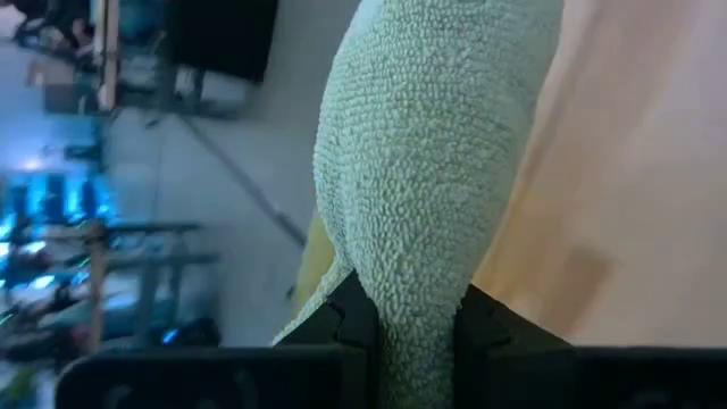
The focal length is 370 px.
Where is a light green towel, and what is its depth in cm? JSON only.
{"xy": [443, 60], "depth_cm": 8.0}
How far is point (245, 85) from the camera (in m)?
2.621
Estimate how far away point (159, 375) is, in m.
0.035
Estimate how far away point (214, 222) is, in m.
3.111
